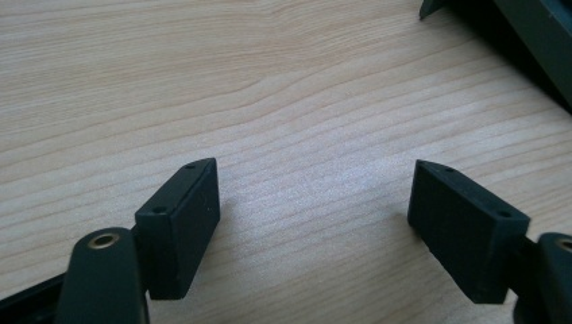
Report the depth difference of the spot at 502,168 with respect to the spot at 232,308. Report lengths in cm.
About 2.6 cm
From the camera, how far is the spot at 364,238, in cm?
About 10.5 cm
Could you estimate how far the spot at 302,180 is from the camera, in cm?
About 11.6 cm
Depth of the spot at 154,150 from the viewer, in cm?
About 12.1 cm
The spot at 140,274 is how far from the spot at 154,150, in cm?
About 7.6 cm
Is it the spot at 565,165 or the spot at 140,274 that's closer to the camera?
The spot at 140,274
